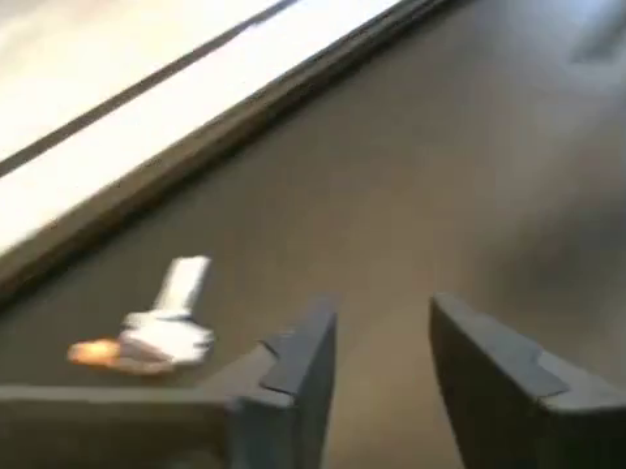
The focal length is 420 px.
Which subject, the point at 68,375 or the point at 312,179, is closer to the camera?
the point at 68,375

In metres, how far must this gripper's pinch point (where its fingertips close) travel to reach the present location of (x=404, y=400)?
0.15

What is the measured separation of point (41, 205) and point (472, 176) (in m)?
0.33

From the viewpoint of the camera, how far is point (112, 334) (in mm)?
273

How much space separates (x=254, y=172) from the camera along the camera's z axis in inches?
13.14

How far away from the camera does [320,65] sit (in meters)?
0.37

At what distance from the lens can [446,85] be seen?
371 millimetres

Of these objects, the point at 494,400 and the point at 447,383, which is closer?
the point at 494,400

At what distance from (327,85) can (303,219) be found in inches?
5.70

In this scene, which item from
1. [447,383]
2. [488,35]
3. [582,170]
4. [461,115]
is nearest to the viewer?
[447,383]

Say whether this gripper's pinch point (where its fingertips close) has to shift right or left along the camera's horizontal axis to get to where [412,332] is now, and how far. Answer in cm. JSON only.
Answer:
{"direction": "right", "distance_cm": 4.7}

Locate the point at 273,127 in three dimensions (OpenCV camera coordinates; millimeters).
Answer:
(-33, -90, 358)

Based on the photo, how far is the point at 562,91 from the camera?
358mm

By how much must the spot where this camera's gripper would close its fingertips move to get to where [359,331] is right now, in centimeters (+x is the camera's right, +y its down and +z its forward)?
(1.4, 4.0, 15.3)

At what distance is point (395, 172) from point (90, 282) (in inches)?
9.15

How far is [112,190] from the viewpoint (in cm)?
31.3

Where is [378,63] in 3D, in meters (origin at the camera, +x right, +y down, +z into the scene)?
(0.062, -0.160, 0.393)

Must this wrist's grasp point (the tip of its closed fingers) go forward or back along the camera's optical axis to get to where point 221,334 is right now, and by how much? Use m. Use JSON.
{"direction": "forward", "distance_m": 0.159}

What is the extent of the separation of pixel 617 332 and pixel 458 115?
7.95 inches

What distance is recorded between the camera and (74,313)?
28.3 cm

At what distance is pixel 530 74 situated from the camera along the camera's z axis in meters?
0.37

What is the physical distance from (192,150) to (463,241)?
8.43 inches

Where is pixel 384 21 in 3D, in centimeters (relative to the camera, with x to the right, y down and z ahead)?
(6.8, -20.3, 39.8)

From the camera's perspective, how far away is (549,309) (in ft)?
0.85

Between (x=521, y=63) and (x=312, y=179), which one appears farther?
(x=521, y=63)

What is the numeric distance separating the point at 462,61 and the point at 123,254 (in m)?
0.34

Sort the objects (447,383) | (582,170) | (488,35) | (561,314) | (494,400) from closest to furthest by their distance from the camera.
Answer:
(494,400)
(447,383)
(561,314)
(582,170)
(488,35)
